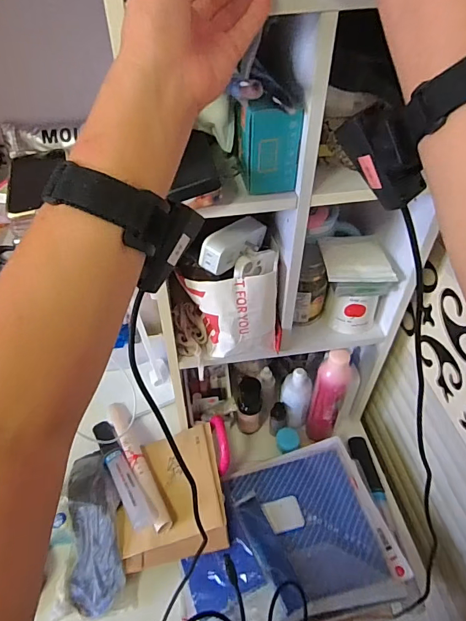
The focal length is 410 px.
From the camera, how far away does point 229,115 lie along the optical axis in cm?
47.3

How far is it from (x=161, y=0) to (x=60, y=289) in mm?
179

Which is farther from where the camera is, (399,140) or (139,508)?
(139,508)

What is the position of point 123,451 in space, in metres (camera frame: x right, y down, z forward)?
(-0.213, 0.271, 0.786)

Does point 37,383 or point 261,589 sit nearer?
point 37,383

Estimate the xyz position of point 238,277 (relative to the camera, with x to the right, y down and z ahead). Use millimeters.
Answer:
(7, -47, 565)

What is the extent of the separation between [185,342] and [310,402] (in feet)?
0.99

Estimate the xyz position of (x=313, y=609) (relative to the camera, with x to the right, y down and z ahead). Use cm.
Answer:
(11.8, 43.9, 62.1)

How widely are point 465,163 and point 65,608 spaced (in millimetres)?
808

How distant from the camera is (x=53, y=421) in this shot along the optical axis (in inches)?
8.77

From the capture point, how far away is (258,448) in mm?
860

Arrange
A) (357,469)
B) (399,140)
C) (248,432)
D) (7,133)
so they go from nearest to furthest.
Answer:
(399,140) → (7,133) → (357,469) → (248,432)

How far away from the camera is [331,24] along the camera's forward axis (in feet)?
1.17

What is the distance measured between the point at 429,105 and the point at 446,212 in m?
0.06

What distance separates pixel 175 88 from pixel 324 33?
0.665ft

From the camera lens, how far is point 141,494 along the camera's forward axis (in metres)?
0.70

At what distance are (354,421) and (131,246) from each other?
773 millimetres

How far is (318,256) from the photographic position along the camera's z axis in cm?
65.3

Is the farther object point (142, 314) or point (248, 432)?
point (248, 432)

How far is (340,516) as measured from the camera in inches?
27.29

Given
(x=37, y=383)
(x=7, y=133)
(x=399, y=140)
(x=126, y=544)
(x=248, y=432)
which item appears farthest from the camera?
(x=248, y=432)

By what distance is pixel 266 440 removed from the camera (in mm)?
867

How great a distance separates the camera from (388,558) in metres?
0.65
